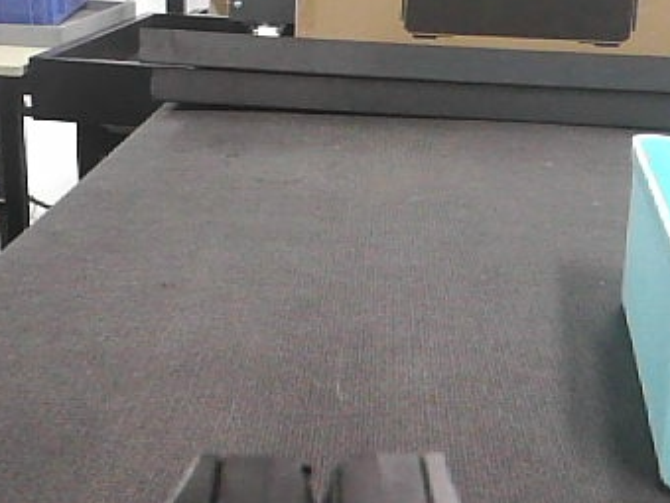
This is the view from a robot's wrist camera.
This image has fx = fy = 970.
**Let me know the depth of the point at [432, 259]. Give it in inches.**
25.5 inches

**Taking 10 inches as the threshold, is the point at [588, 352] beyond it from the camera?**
yes

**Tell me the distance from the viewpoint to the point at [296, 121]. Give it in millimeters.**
998 millimeters

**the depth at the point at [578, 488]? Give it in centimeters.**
40.4 centimeters

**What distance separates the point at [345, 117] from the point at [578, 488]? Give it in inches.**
26.1 inches

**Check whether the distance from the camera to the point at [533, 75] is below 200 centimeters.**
yes

